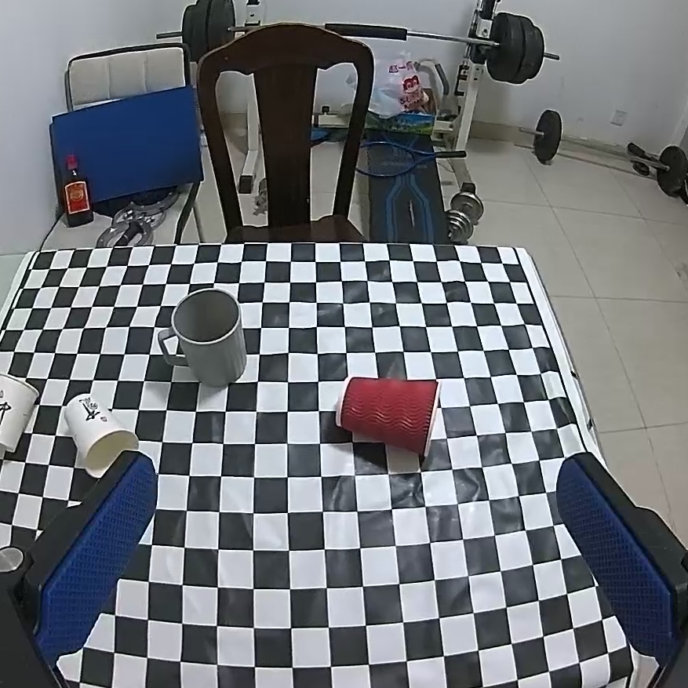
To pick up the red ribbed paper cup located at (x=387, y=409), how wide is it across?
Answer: around 7.2 centimetres
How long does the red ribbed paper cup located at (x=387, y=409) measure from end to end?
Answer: around 10.6 centimetres
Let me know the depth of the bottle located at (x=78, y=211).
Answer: around 118.9 centimetres
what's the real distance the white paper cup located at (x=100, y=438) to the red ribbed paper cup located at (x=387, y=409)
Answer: around 31.9 centimetres
